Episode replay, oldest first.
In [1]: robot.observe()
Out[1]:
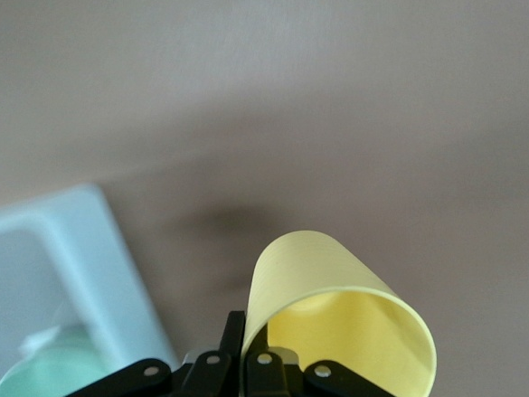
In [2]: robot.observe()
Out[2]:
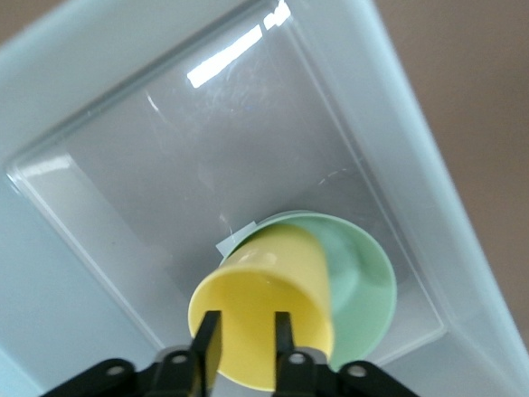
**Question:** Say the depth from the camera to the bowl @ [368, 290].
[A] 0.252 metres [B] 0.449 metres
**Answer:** A

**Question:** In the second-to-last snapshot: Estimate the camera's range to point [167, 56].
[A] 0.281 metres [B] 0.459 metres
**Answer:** A

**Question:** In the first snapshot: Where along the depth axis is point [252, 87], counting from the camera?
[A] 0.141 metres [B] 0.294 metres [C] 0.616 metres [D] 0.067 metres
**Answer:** B

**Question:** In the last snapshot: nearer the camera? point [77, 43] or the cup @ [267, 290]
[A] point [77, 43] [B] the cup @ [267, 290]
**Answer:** A

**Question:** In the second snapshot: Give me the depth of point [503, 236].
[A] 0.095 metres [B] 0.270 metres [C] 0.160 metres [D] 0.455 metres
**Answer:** B

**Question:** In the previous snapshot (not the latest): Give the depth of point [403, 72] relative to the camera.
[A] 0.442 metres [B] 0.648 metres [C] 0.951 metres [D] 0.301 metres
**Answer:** D

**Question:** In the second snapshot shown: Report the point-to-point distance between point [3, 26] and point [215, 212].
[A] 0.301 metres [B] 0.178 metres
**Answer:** B

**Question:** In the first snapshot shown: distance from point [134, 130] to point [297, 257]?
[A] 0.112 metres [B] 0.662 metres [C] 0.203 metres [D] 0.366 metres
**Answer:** C

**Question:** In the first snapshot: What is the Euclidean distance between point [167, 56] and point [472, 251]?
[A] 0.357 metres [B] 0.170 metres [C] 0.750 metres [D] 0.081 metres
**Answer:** A

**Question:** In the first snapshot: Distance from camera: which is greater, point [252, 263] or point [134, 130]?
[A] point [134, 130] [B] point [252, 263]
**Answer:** B

